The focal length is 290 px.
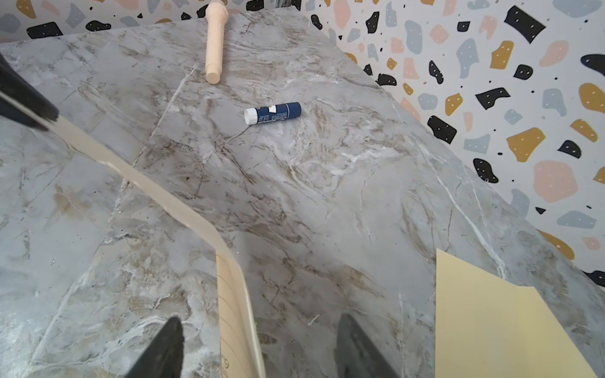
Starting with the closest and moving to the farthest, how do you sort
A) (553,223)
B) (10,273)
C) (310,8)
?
(10,273), (553,223), (310,8)

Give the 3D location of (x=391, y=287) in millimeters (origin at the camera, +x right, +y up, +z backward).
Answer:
(105, -111, -390)

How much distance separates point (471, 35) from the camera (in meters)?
0.508

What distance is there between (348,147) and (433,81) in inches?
8.87

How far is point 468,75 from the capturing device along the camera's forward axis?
1.751 feet

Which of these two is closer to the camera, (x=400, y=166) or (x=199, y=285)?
(x=199, y=285)

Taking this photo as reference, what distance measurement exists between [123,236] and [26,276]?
3.80 inches

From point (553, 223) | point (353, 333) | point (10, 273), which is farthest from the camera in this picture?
point (553, 223)

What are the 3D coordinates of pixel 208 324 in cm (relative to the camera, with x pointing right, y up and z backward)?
(-10.0, -13.1, -30.3)

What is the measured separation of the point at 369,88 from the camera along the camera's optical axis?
24.55 inches

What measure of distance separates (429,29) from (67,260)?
653 millimetres

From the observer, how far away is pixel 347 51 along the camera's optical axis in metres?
0.702

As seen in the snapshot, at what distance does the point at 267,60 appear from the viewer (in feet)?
1.927

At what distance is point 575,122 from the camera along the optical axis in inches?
18.07

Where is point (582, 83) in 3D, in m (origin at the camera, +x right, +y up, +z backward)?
(0.368, 0.136, -0.439)

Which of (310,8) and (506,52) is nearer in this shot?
(506,52)

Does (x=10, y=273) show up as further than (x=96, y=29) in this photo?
No

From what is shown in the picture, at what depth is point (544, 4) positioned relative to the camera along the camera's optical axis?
1.421 ft

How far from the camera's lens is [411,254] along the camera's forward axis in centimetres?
42.4

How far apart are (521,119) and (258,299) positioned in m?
0.480

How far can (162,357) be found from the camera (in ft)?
0.242

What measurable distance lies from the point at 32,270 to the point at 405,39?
68.1cm

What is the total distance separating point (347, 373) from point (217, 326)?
0.829 ft
